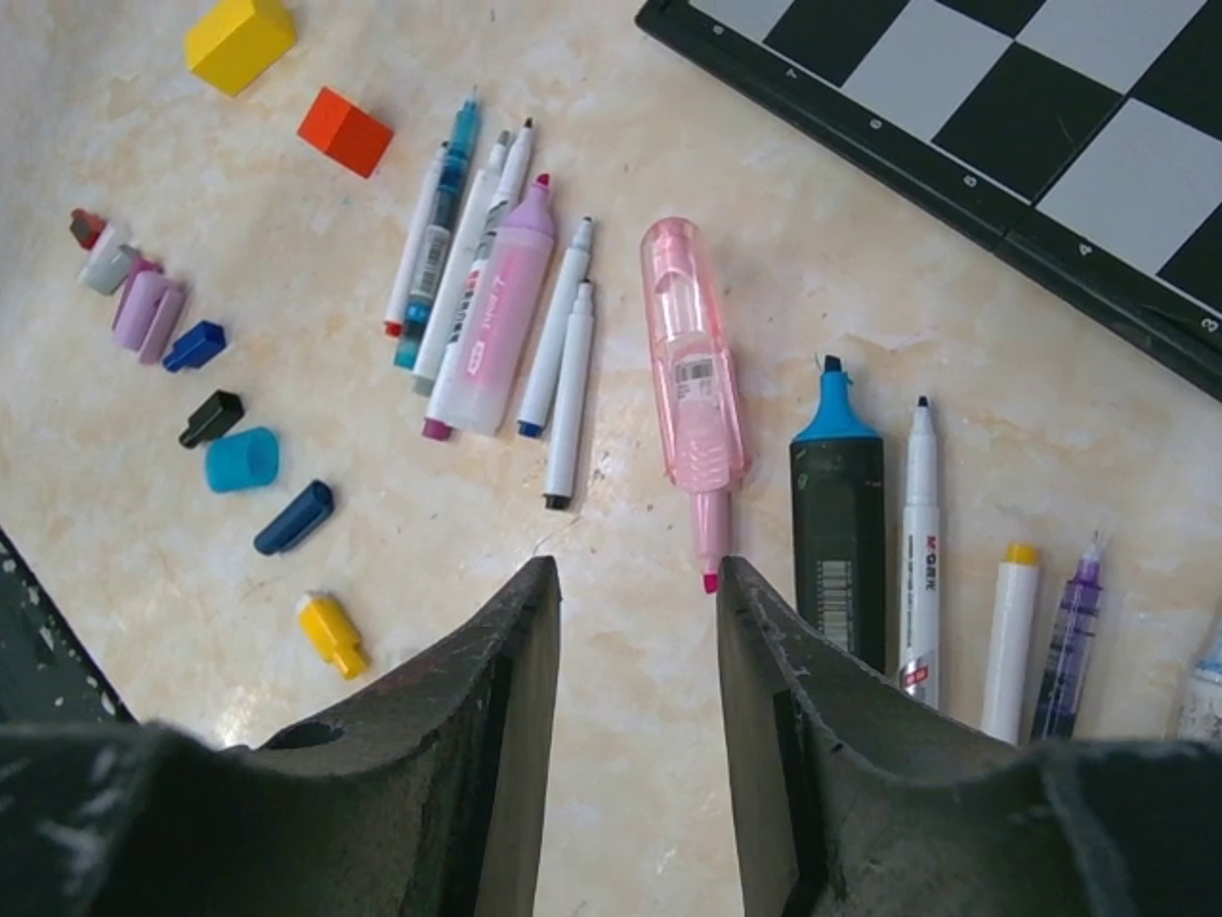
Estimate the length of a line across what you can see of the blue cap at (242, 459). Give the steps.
Real span ~ 3.3 cm
Opposite edges: (206, 467), (277, 452)
Span in the image = sqrt((277 - 206)**2 + (467 - 452)**2) = 73 px
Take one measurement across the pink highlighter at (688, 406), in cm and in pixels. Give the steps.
Real span ~ 2.5 cm
Opposite edges: (660, 411), (735, 398)
Span in the image = sqrt((735 - 660)**2 + (411 - 398)**2) = 76 px
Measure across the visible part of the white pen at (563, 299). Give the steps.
Real span ~ 8.4 cm
Opposite edges: (527, 437), (585, 219)
Span in the image = sqrt((585 - 527)**2 + (437 - 219)**2) = 226 px
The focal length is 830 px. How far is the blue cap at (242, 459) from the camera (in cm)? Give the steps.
Depth = focal length * real span / span in the image = 830 * 3.3 / 73 = 37.5 cm
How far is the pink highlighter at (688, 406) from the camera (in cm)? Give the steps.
Depth = focal length * real span / span in the image = 830 * 2.5 / 76 = 27.3 cm
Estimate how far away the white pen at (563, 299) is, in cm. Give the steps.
Depth = focal length * real span / span in the image = 830 * 8.4 / 226 = 30.8 cm
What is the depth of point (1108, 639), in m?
0.215
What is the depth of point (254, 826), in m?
0.040
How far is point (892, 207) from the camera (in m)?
0.261
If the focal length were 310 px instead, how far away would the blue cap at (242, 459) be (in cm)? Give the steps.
Depth = focal length * real span / span in the image = 310 * 3.3 / 73 = 14.0 cm
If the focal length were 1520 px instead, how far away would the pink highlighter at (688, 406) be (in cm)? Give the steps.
Depth = focal length * real span / span in the image = 1520 * 2.5 / 76 = 50.0 cm
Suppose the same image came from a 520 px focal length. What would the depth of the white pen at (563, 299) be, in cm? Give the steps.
Depth = focal length * real span / span in the image = 520 * 8.4 / 226 = 19.3 cm
